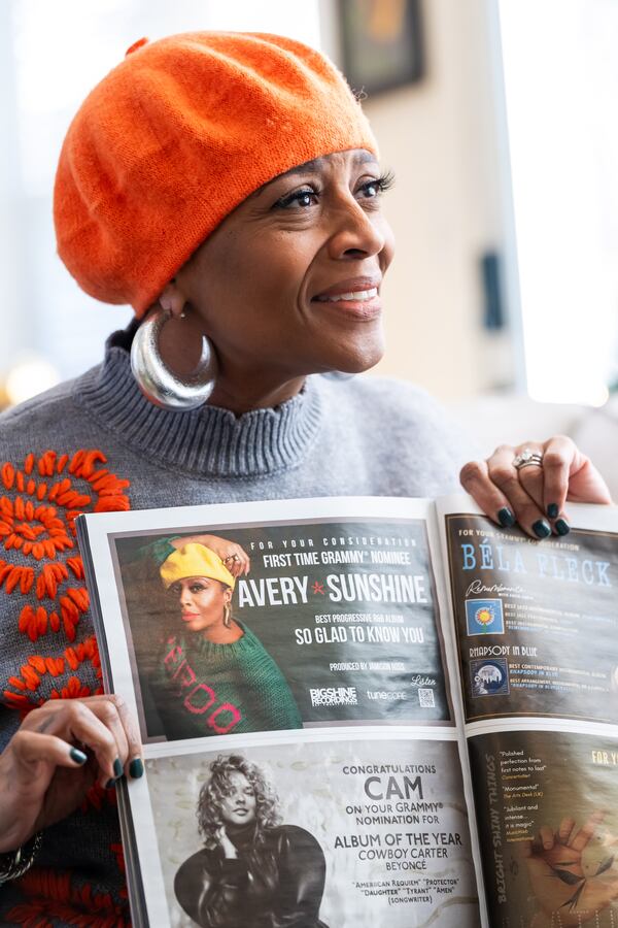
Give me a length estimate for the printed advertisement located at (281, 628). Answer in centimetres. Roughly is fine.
Best guess, 17 centimeters.
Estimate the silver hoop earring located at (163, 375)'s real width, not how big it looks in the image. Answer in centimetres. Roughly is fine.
Somewhere near 5 centimeters.
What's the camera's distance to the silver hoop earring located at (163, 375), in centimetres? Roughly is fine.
Estimated at 108 centimeters.
